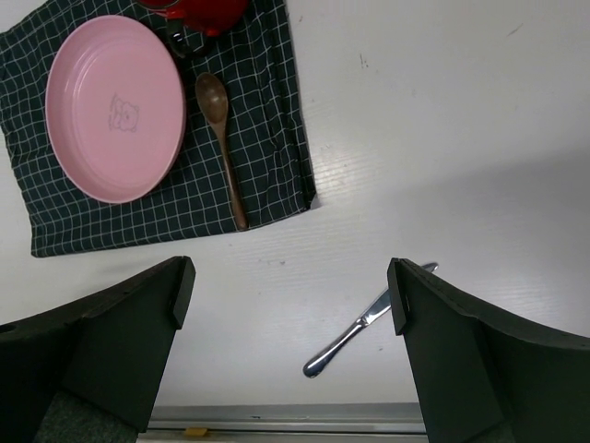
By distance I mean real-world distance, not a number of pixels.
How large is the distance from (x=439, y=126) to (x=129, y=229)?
365mm

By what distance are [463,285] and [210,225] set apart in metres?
0.264

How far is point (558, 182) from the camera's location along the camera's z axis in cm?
29.2

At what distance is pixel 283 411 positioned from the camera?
0.422 meters

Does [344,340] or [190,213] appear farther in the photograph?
[190,213]

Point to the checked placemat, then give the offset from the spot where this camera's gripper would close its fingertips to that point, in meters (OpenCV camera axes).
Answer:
(267, 101), offset (-0.029, -0.133, 0.205)

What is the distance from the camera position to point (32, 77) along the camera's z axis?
0.456 m

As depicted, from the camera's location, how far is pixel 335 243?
1.195 feet

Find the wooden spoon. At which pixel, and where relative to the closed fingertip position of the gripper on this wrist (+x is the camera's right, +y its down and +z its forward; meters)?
[224,153], offset (-0.075, -0.086, 0.223)

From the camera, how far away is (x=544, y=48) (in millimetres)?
280

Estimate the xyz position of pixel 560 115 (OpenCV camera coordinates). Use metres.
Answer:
(0.204, -0.082, 0.284)

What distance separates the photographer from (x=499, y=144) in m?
0.302

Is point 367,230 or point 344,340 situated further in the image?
point 344,340

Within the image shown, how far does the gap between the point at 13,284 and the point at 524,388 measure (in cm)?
68.0

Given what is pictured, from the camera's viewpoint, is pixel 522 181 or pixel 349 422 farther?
pixel 349 422

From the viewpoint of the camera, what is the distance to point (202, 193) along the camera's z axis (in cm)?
39.9

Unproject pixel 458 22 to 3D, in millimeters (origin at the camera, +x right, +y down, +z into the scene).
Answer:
(129, -162, 296)

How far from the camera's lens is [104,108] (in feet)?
1.383

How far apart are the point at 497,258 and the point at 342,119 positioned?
0.188m
